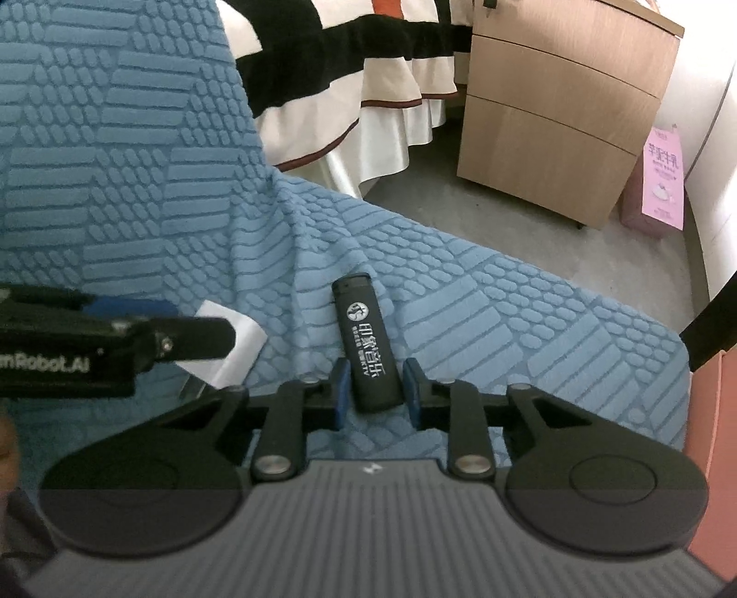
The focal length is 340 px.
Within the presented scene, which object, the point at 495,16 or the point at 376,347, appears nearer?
the point at 376,347

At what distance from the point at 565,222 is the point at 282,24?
803 mm

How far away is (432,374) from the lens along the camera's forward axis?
17.8 centimetres

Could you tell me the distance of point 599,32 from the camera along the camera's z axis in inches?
15.20

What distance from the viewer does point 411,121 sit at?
0.608m

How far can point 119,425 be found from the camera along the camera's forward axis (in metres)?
0.161

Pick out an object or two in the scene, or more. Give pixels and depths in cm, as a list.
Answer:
- wooden drawer cabinet (566, 134): 59.6 cm
- black lighter (365, 345): 17.9 cm
- pink box (661, 183): 66.0 cm
- striped cloth (349, 60): 36.8 cm

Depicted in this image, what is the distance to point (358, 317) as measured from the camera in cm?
19.0

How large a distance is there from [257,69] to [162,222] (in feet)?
0.583

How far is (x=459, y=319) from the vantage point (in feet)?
0.643

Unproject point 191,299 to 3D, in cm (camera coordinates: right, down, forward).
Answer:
(-12.9, 1.2, 21.6)

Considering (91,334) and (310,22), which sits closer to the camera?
(91,334)

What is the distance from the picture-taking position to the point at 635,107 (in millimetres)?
455

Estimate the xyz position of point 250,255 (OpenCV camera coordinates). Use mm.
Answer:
(-89, -19, 234)

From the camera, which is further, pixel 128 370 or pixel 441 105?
pixel 441 105

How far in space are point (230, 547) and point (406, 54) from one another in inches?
22.83

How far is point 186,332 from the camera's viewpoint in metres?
0.118

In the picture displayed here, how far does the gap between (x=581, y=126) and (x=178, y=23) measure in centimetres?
71.2
